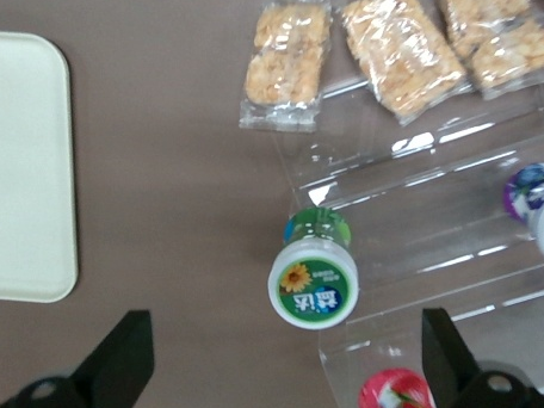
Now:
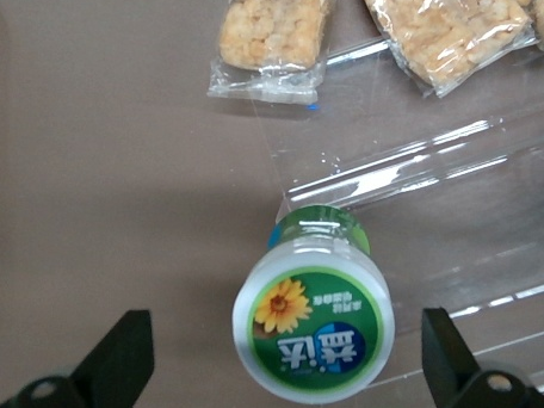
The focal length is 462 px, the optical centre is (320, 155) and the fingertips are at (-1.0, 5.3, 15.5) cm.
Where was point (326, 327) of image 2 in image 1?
[319, 288]
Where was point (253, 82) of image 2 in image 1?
[270, 117]
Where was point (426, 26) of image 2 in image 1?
[394, 73]
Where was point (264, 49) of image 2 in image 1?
[278, 93]
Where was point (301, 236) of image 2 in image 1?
[305, 236]
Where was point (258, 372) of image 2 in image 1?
[283, 313]
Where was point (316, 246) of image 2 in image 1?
[314, 245]
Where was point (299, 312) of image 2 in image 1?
[305, 281]
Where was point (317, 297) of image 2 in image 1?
[315, 273]
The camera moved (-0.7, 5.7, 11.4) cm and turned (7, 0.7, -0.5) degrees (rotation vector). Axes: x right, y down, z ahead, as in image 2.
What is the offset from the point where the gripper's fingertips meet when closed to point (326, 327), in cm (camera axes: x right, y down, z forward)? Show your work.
Same point in image 1: (319, 288)
Lens distortion: small
With the camera's turn undone = (319, 288) rotated by (-7, -0.7, 0.5) degrees = (312, 352)
Disparity in y = 352 - 327 = 25 px
Pixels from centre = 352 - 155 = 197 px
Depth = (focal length × move down - pixels from centre × move ahead) / disparity = (462 × 5.7 - 197 × 11.4) / 25 = (2633.4 - 2245.8) / 25 = 387.6 / 25 = 15.5 cm
Right of the camera = (x - centre x) × depth / focal length = (326 - 320) × 15.5 / 462 = 0.2 cm
Down from the camera = (y - centre y) × depth / focal length = (327 - 155) × 15.5 / 462 = 5.8 cm
Offset = (right, down, depth) - fingertips = (0.2, 5.8, 15.5) - (-1.0, 5.3, 15.5) = (1.2, 0.5, 0.0) cm
Between the fingers? yes
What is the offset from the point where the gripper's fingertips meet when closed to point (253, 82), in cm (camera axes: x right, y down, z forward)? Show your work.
Same point in image 1: (270, 117)
Lens distortion: small
With the camera's turn undone = (270, 117) rotated by (-7, -0.7, 0.5) degrees = (265, 173)
Disparity in y = 173 - 82 = 91 px
Pixels from centre = 173 - 155 = 18 px
Depth = (focal length × move down - pixels from centre × move ahead) / disparity = (462 × 5.7 - 18 × 11.4) / 91 = (2633.4 - 205.2) / 91 = 2428.2 / 91 = 26.7 cm
Right of the camera = (x - centre x) × depth / focal length = (253 - 320) × 26.7 / 462 = -3.9 cm
Down from the camera = (y - centre y) × depth / focal length = (82 - 155) × 26.7 / 462 = -4.2 cm
Offset = (right, down, depth) - fingertips = (-3.9, -4.2, 26.7) - (-1.0, 5.3, 15.5) = (-2.9, -9.5, 11.2) cm
Between the fingers? no
